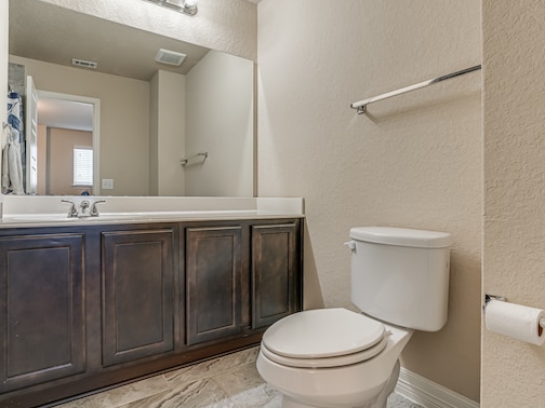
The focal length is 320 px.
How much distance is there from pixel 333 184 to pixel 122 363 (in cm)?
136

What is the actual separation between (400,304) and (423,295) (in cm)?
9

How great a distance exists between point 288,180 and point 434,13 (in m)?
1.18

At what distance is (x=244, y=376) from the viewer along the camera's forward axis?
5.25ft

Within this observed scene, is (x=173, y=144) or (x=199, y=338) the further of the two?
(x=173, y=144)

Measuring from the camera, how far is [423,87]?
137 centimetres

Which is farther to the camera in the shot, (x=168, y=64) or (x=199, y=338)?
(x=168, y=64)

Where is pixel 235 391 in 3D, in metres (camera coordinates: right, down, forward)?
(-0.17, 0.85, 1.48)

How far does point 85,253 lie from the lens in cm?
137

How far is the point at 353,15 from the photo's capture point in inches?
66.4

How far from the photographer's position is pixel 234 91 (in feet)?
7.88

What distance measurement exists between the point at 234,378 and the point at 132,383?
476mm

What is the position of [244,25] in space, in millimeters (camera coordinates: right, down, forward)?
(-209, -1342, 2413)

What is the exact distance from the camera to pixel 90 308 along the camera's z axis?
1379 mm

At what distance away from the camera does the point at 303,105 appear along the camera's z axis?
2028 millimetres

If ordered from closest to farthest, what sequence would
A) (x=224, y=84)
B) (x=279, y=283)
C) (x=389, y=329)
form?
(x=389, y=329) → (x=279, y=283) → (x=224, y=84)

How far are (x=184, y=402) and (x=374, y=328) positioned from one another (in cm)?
88

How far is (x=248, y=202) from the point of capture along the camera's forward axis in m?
2.42

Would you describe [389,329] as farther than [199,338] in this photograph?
No

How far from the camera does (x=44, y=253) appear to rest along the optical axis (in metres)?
1.29

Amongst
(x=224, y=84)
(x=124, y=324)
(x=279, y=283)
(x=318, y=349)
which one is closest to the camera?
(x=318, y=349)

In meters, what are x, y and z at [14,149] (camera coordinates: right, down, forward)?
(-1.35, -0.28, 1.66)

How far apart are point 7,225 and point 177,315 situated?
2.68 ft
